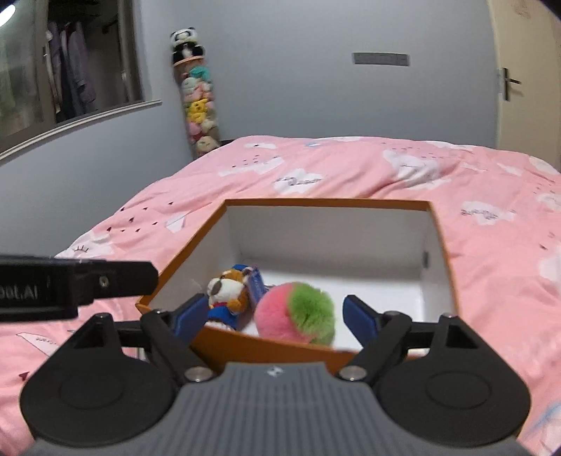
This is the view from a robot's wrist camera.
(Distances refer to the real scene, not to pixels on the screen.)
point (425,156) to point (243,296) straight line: 741 millimeters
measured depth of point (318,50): 1622 millimeters
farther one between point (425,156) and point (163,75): Point (163,75)
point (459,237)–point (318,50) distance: 1846 millimeters
